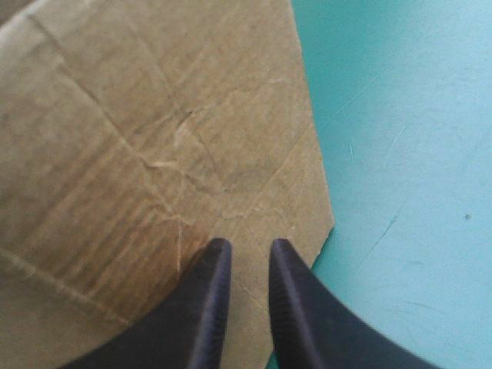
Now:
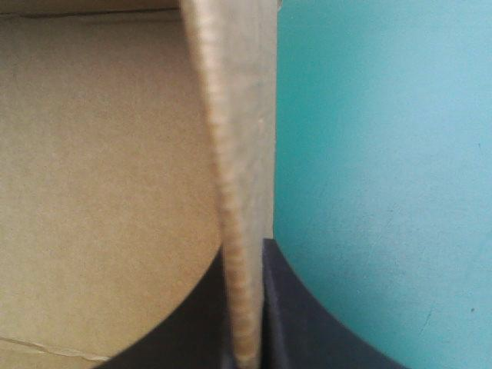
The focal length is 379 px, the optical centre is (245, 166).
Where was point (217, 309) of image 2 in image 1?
on the gripper
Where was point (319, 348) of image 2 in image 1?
on the gripper
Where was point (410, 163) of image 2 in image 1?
[404, 23]
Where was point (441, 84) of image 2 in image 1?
out of view
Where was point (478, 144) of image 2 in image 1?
out of view
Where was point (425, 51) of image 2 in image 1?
out of view
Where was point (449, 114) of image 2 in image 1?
out of view
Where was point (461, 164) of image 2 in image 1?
[481, 22]
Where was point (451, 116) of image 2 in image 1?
out of view
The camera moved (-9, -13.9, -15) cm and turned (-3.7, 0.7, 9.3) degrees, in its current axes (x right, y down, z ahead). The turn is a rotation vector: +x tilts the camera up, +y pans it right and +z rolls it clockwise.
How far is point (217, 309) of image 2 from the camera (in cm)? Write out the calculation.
In image 1: it moves with the camera, so can't triangulate
Depth ≈ 7.9 cm
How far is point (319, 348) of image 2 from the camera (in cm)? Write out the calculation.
In image 1: it moves with the camera, so can't triangulate
Depth ≈ 6.5 cm
